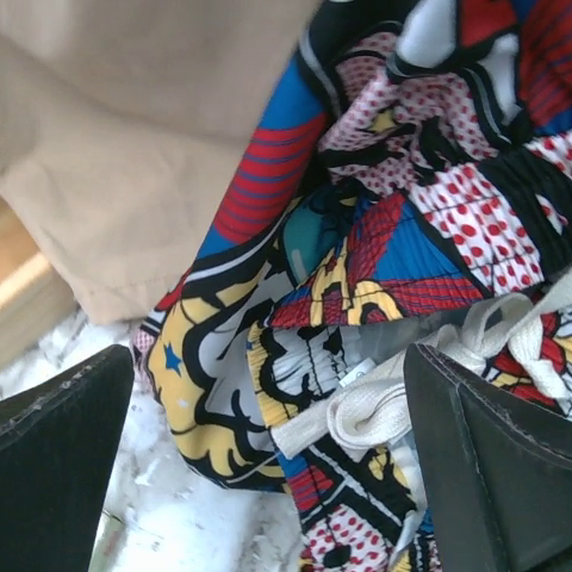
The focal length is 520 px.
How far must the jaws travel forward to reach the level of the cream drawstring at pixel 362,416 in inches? About 0.5 in.
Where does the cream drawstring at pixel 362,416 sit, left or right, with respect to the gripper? Right.
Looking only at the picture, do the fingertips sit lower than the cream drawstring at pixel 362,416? No.
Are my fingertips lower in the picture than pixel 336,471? No.
